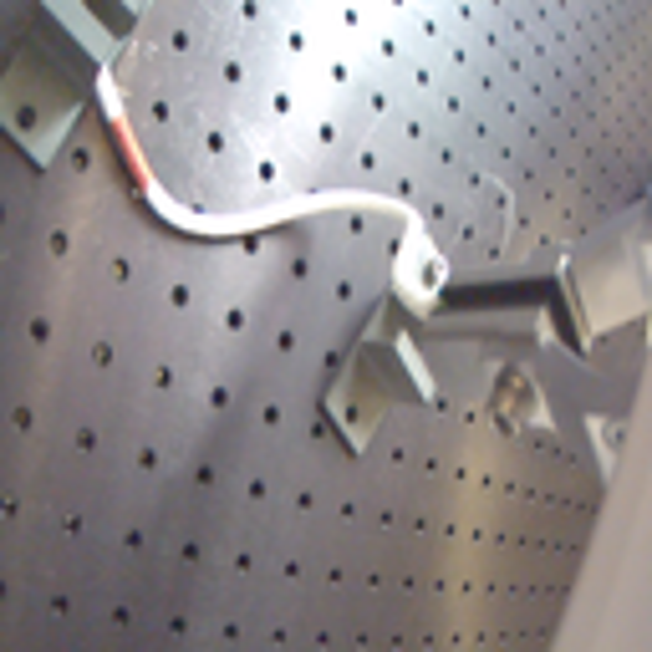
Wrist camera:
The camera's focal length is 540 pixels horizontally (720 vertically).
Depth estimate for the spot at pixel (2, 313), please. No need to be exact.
~16 centimetres
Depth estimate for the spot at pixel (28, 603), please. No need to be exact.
~17 centimetres
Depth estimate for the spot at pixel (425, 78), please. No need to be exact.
~27 centimetres
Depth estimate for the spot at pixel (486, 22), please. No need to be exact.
~30 centimetres
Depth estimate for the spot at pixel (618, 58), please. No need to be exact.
~41 centimetres
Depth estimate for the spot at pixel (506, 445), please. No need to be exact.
~32 centimetres
